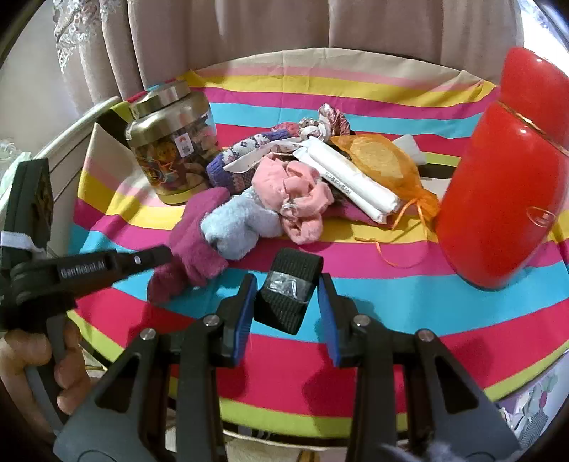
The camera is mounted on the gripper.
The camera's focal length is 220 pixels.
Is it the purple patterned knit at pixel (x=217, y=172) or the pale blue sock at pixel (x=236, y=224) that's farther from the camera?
the purple patterned knit
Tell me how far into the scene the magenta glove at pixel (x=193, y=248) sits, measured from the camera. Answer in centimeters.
18.2 cm
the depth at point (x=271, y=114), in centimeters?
44.6 cm
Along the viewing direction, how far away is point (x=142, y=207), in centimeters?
31.7 cm
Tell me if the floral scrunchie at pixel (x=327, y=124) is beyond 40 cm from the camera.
no
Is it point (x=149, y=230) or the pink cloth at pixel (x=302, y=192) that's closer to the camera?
the pink cloth at pixel (x=302, y=192)
